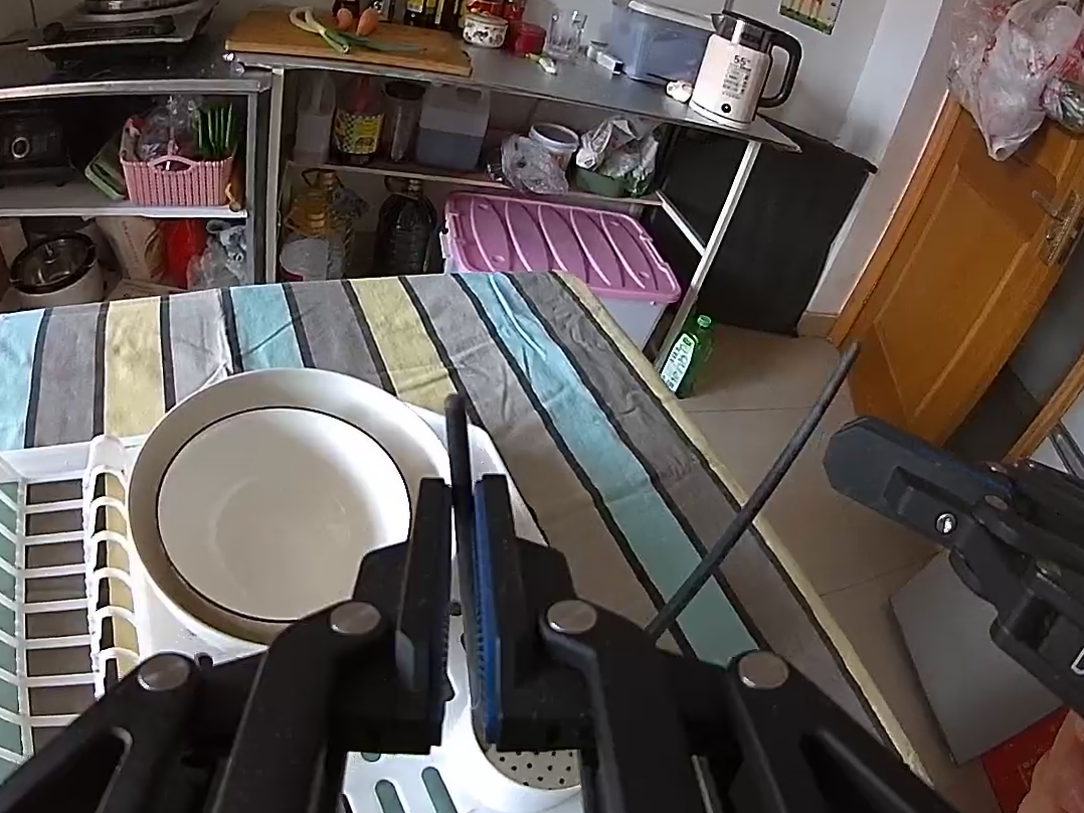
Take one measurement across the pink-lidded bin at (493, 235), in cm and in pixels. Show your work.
Real size: about 59.0 cm
Edges: (445, 207), (677, 298)
Size in pixels = sqrt((677 - 445)^2 + (298 - 207)^2) = 249 px
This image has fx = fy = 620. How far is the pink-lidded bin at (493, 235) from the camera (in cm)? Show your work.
Distance = focal length * real size / size in pixels = 620 * 59.0 / 249 = 146.9 cm
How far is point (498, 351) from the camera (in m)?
0.494
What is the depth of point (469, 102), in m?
1.376
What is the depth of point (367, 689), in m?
0.070
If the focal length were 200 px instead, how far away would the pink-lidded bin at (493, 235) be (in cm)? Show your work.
Distance = focal length * real size / size in pixels = 200 * 59.0 / 249 = 47.4 cm
